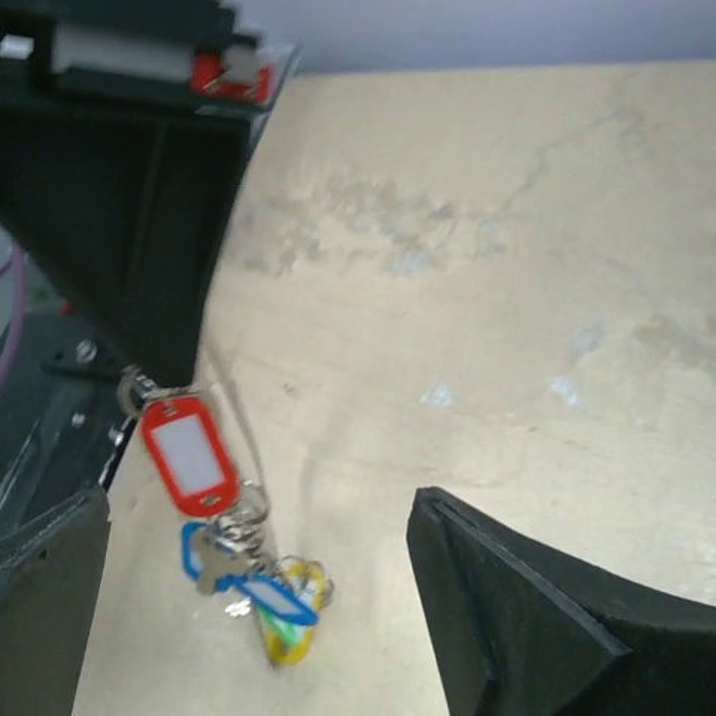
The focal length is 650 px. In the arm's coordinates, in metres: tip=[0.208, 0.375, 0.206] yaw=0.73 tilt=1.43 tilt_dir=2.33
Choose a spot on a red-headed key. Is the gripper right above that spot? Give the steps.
Red-headed key: pixel (181, 436)
Going straight down, the gripper lands at: (339, 655)
Offset right in the image ≈ -0.031 m
Offset up in the image ≈ 0.030 m
Image right, in the arm's axes = (cos(yaw), sin(yaw)) = (cos(0.73), sin(0.73)) = (0.745, 0.667)
Image up, in the arm's axes = (-sin(yaw), cos(yaw)) = (-0.667, 0.745)
Move = offset right × image right + offset up × image up = -0.031 × (0.745, 0.667) + 0.030 × (-0.667, 0.745) = (-0.043, 0.002) m
Target = tip + move = (0.208, 0.375) + (-0.043, 0.002) = (0.165, 0.377) m
Length of the move = √((-0.043)² + 0.002²) = 0.043 m
Lined up (within 0.02 m)? 0.043 ≥ 0.02, so no
